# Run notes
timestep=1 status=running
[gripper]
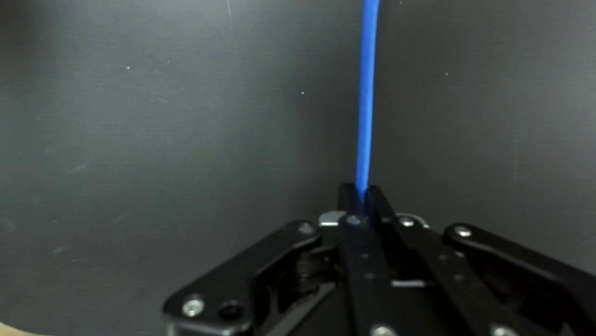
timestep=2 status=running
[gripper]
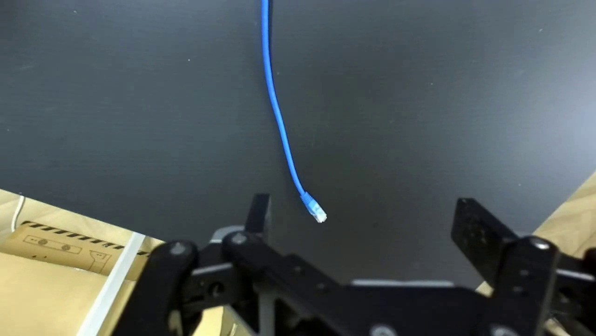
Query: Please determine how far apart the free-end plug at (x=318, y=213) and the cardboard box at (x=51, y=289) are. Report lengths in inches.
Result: 39.7 inches
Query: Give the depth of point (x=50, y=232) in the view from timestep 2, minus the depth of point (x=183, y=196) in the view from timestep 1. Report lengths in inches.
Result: 38.3 inches
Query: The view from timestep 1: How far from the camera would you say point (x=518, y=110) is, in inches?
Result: 8.2 inches
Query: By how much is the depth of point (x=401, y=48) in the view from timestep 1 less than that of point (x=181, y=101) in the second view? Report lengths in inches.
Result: 5.7 inches
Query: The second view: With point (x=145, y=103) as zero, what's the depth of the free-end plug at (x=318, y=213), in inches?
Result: 3.0 inches
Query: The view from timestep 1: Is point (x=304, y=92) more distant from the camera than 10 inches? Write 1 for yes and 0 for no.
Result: 0
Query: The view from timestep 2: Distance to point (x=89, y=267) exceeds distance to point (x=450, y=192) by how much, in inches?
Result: 28.5 inches
